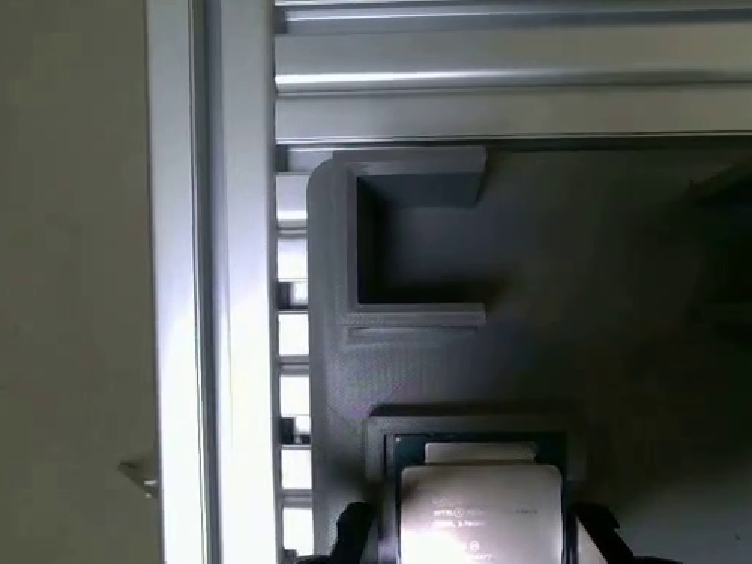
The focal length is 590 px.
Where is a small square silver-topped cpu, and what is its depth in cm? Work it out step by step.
Position in the image: (482, 525)
Edge pixels: (400, 534), (562, 534)
Size in pixels = 562 - 400 = 162 px
True size ≈ 4.1 cm
Distance = focal length · true size / size in pixels = 590 · 4.1 / 162 = 14.9 cm
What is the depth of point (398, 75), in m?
0.168
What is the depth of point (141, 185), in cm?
104.5
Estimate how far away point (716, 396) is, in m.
0.160
